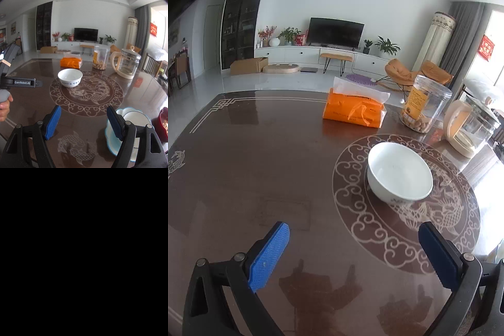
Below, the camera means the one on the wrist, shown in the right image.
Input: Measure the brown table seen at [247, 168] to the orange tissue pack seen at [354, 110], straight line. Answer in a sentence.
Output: I'd say 26.3cm.
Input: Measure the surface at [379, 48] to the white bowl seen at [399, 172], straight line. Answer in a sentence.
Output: I'd say 276.7cm.
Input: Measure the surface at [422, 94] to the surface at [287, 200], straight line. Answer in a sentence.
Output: I'd say 40.2cm.
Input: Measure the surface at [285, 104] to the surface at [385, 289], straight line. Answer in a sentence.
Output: I'd say 46.8cm.
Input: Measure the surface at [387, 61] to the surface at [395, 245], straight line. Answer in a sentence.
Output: I'd say 280.6cm.
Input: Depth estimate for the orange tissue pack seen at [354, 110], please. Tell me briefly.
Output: Around 35.8cm.
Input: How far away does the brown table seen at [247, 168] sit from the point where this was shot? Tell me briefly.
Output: 25.5cm or so.
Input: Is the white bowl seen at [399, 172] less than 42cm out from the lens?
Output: yes
